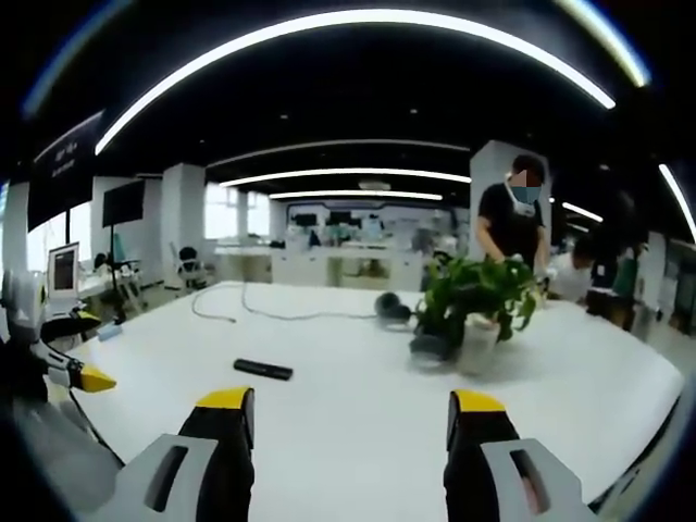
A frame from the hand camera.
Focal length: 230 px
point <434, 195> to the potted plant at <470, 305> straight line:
4.13 m
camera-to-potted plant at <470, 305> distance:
0.49 m
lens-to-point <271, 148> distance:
3.11 m
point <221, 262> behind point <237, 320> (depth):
2.17 m
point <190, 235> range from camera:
3.22 m
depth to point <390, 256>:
2.74 m
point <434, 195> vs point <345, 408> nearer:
point <345, 408>
